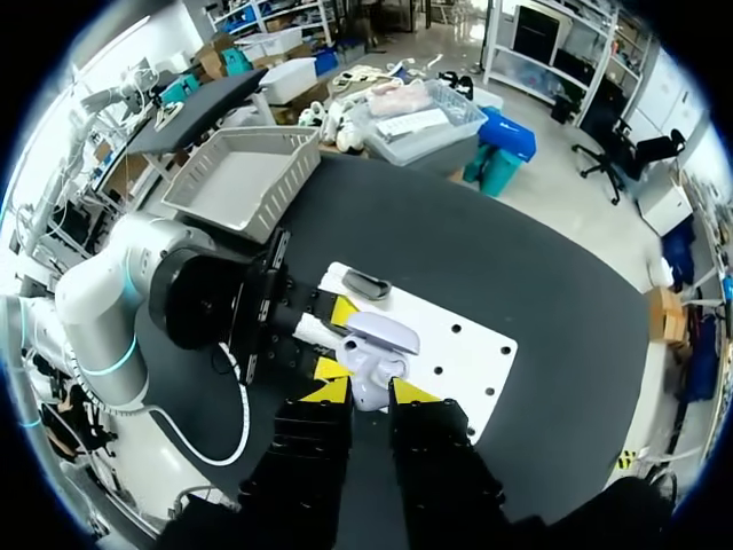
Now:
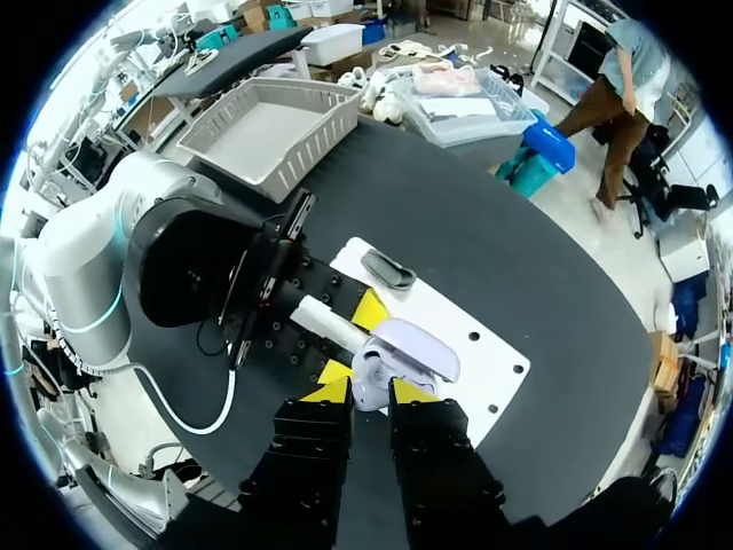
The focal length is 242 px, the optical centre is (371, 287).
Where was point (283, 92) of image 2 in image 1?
[250, 139]
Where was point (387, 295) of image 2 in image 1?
[369, 306]
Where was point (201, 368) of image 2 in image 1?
[216, 401]
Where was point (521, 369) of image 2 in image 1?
[509, 350]
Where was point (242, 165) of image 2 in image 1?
[224, 214]
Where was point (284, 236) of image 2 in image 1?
[270, 267]
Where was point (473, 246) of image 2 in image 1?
[441, 249]
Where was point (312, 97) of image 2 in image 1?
[277, 142]
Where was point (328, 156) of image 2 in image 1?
[299, 194]
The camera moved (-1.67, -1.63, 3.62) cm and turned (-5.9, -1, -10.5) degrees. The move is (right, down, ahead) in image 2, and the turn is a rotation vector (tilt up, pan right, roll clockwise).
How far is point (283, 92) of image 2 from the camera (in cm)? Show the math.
Match in image 1: (250, 139)
Lens distortion: too large to triangulate
Depth ~ 37.3 cm
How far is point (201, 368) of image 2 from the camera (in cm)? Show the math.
Match in image 1: (216, 401)
Lens distortion: too large to triangulate
Depth ~ 29.6 cm
